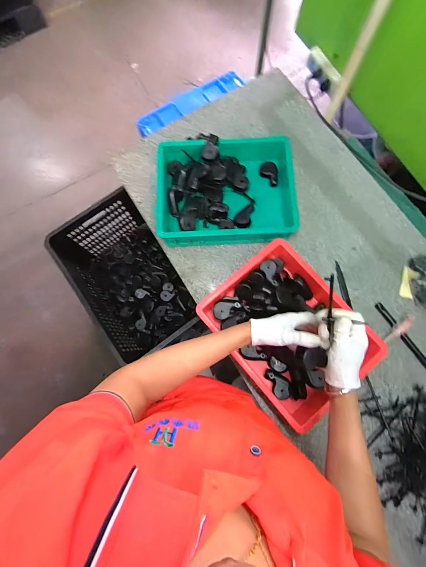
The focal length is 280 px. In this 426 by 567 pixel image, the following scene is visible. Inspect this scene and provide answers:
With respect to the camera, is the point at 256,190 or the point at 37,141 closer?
the point at 256,190

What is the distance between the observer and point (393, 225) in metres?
0.72

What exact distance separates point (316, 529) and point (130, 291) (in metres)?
0.90

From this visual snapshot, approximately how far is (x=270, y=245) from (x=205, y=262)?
0.17 metres

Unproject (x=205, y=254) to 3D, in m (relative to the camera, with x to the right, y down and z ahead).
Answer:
(-0.019, -0.076, 0.735)

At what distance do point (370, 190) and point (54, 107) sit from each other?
72.39 inches

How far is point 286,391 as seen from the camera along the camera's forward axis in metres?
0.62

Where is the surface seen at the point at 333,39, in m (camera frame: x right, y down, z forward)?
(0.335, -0.680, 0.778)

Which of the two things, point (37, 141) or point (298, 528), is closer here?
point (298, 528)

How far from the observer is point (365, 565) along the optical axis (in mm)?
266

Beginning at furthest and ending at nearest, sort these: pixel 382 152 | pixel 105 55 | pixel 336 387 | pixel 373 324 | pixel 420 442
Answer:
1. pixel 105 55
2. pixel 382 152
3. pixel 373 324
4. pixel 420 442
5. pixel 336 387

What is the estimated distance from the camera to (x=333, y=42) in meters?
0.78

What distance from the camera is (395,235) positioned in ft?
2.33

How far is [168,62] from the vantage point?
1.68 m

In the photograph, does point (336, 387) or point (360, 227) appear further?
point (360, 227)

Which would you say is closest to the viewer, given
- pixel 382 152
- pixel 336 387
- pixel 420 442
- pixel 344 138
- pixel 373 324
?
pixel 336 387

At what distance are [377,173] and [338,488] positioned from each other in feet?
2.50

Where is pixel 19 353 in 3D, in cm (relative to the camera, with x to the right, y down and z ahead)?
(-101.4, 36.8, 146.2)

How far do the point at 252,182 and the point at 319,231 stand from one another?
0.23 meters

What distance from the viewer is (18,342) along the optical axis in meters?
1.47

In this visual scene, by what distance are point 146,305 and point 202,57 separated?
1625mm

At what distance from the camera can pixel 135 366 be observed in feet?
1.36

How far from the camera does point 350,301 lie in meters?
0.69
